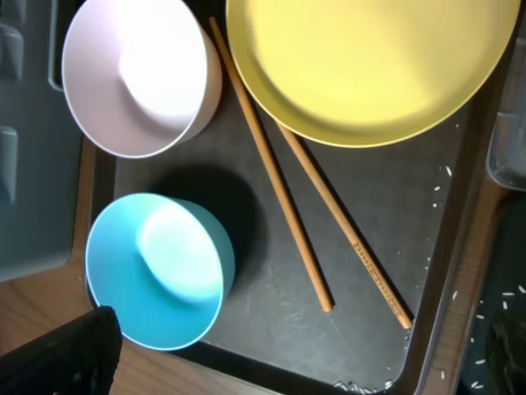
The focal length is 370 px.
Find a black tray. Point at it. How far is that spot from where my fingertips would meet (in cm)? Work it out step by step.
Where the fingertips would meet: pixel (297, 341), depth ≈ 9.5 cm
Black tray: pixel (295, 349), depth ≈ 30.2 cm
Forward = object depth − fingertip depth = 30.2 − 9.5 = 20.7 cm
Right of the fingertips ≈ -0.2 cm
Down from the fingertips ≈ 8.2 cm
Straight-line distance = √(forward² + right² + down²) = √(20.7² + (-0.2)² + 8.2²) = 22.3 cm
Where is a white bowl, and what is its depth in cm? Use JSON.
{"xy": [142, 70], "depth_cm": 30.3}
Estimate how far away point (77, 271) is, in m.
0.357
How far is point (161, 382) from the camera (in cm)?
34.8
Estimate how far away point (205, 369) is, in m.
0.318
